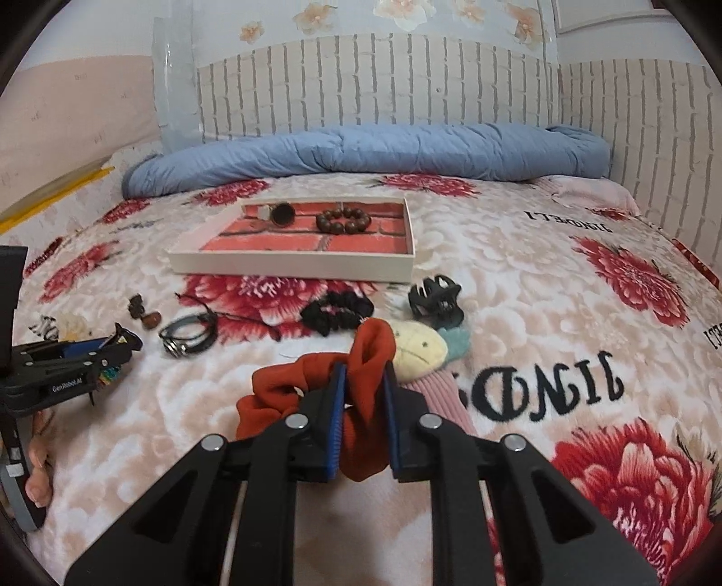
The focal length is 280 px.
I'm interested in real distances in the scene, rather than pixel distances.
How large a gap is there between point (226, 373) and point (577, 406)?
0.932 feet

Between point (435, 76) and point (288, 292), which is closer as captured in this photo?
point (288, 292)

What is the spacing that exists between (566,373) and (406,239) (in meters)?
0.281

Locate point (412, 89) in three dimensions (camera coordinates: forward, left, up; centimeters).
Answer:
(98.1, -22.7, 92.3)

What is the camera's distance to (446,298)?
0.241m

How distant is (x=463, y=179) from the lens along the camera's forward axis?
2.517 ft

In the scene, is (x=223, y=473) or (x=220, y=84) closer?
(x=223, y=473)

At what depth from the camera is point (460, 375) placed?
0.656ft

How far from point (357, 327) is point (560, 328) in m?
0.206

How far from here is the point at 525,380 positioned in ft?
0.606

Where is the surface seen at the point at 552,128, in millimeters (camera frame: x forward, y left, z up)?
(801, -801, 704)

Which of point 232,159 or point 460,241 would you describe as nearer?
point 460,241

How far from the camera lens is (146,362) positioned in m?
0.206

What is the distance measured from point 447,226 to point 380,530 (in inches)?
16.17

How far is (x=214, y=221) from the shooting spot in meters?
0.426

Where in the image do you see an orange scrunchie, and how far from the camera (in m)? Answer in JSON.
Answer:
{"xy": [361, 406], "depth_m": 0.102}

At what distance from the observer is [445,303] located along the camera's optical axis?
243mm

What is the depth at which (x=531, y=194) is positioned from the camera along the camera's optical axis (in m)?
0.678
